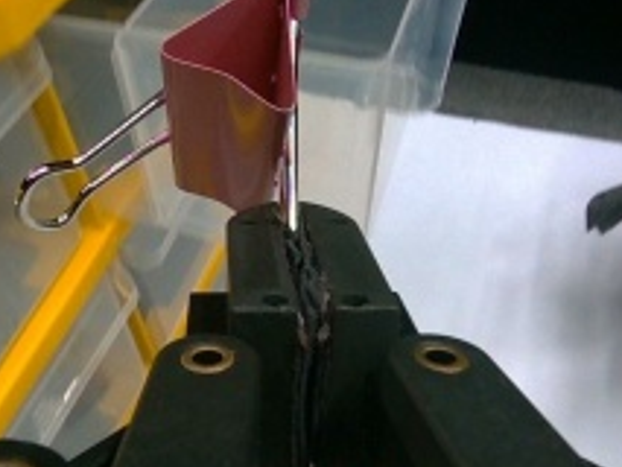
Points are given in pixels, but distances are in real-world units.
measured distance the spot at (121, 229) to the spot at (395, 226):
30.8 centimeters.
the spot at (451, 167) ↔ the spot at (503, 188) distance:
4.4 centimeters.
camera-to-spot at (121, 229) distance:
22.2 centimeters.
